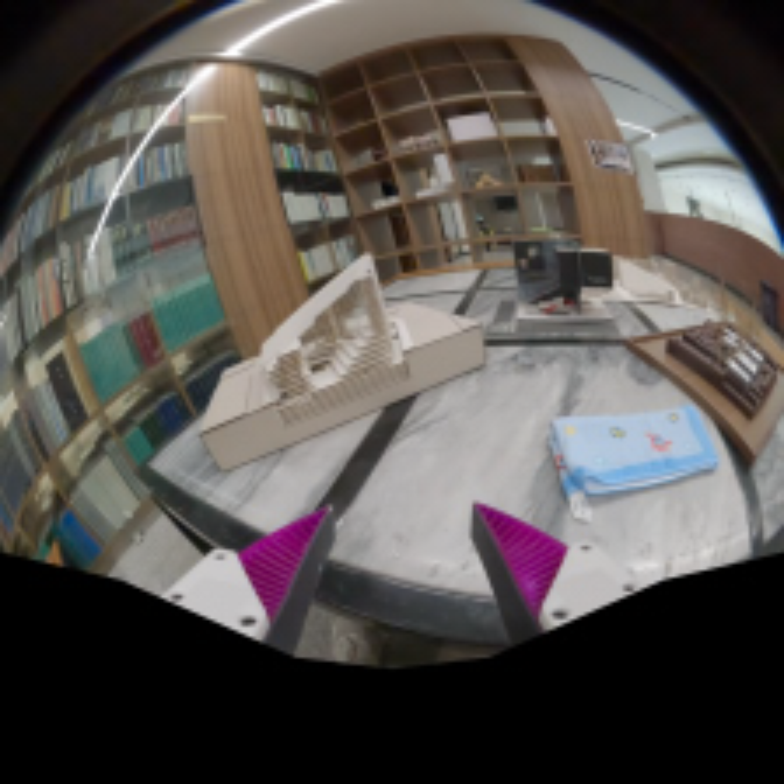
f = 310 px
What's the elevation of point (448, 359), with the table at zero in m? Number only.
0.041
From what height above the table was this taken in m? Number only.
0.276
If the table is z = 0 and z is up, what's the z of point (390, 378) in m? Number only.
0.048
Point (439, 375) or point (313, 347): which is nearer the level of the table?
point (439, 375)
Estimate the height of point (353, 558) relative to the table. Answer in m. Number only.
0.000
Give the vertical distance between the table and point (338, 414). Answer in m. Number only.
0.021
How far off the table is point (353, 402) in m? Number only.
0.031
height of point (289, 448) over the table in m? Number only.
0.000
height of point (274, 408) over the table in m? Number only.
0.075
